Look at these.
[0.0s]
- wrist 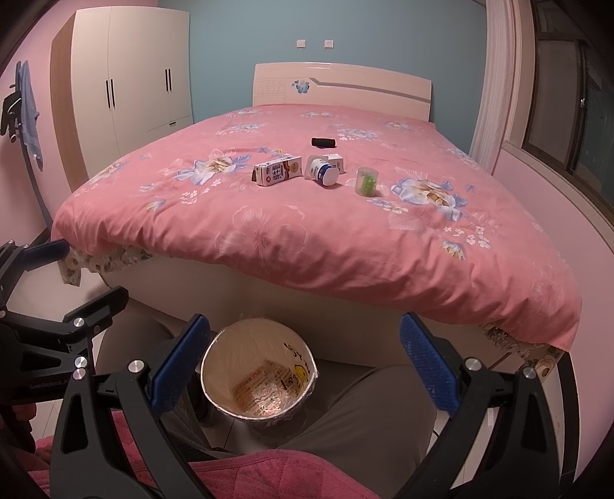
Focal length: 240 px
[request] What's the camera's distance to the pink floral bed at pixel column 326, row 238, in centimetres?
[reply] about 35.9 cm
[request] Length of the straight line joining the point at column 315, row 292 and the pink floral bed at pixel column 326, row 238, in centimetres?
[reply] about 9.7 cm
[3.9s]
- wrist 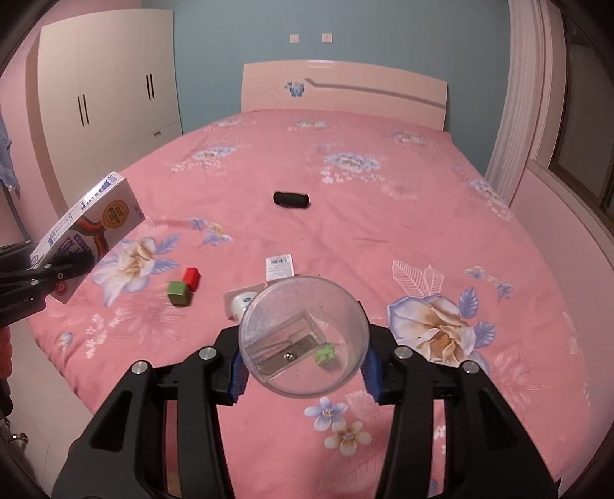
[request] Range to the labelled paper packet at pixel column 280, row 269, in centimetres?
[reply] about 35.8 cm
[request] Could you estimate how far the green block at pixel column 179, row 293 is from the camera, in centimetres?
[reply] about 33.9 cm
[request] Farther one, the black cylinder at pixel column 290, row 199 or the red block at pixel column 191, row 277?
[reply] the black cylinder
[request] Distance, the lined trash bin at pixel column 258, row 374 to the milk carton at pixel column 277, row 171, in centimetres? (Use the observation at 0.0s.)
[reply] about 60.7 cm
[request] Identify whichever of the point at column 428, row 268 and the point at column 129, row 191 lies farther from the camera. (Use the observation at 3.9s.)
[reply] the point at column 428, row 268
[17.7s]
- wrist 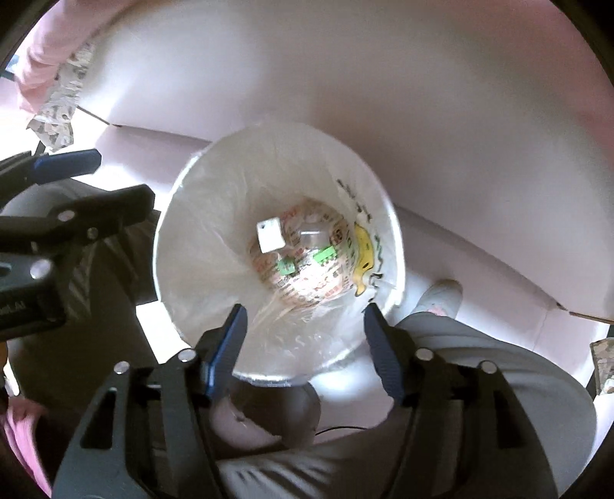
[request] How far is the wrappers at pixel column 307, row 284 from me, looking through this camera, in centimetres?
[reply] about 46.2 cm
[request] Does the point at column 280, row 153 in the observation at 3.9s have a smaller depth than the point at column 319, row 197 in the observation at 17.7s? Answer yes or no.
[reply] no
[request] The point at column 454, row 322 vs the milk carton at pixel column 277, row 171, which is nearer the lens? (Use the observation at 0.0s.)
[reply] the point at column 454, row 322
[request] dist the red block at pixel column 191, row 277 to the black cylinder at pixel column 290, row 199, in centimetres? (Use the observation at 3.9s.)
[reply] about 30.1 cm
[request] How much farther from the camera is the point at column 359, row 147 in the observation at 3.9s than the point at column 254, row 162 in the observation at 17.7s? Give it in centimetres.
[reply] 72.2 cm
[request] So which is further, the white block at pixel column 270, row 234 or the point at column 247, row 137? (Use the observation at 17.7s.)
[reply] the white block at pixel column 270, row 234
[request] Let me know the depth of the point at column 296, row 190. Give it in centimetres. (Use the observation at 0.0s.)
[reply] about 48.2 cm
